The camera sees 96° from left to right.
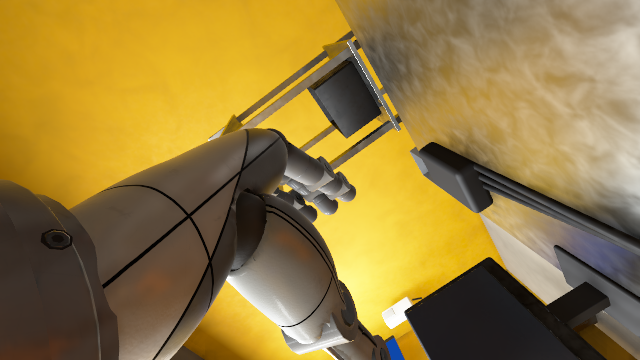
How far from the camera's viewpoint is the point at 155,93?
2745 millimetres

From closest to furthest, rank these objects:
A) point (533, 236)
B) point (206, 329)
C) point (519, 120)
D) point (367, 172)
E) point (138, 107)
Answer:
point (519, 120) < point (533, 236) < point (138, 107) < point (367, 172) < point (206, 329)

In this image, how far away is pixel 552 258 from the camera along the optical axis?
2.927 ft

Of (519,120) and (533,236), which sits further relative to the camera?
(533,236)

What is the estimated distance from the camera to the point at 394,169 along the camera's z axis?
3.49 metres

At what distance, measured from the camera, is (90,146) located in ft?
9.26

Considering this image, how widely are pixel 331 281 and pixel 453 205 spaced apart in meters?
4.14

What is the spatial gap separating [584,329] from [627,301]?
310.4cm

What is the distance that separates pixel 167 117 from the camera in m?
2.84

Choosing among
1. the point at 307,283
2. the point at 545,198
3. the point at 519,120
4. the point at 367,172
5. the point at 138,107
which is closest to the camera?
the point at 307,283

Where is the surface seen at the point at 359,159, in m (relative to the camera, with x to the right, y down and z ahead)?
(0.455, -0.236, 3.360)

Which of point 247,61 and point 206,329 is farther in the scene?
point 206,329

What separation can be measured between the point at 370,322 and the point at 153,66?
429.8 centimetres

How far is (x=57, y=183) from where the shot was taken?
2901mm

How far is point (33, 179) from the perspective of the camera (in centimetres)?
284.9

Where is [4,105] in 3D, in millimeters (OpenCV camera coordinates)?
(-2790, -659, 2579)

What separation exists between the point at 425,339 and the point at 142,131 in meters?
3.00

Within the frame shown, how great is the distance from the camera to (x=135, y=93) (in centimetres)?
271.7

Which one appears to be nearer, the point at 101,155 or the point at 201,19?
the point at 201,19

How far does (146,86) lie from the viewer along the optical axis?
2711 mm

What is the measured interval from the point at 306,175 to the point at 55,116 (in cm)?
353.7

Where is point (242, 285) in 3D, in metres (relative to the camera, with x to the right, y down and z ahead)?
(-0.023, 0.032, 0.087)

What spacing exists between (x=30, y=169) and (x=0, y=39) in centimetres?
114.4
